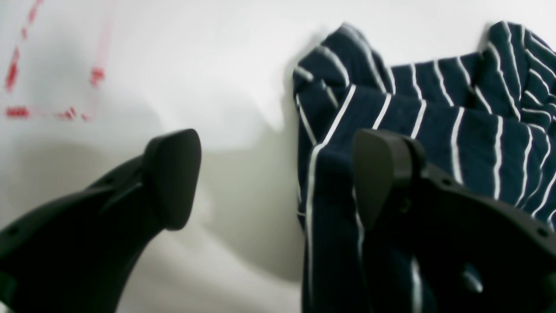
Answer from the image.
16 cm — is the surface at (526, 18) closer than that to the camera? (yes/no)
No
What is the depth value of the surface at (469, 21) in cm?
Approximately 23.7 cm
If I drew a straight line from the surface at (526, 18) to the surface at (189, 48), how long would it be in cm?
Approximately 35.1 cm
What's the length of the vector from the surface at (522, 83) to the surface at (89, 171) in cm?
Approximately 38.3 cm
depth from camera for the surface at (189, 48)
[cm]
Approximately 20.7 cm
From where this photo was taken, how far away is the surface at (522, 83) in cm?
Approximately 21.9 cm
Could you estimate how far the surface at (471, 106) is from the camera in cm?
Approximately 21.0 cm
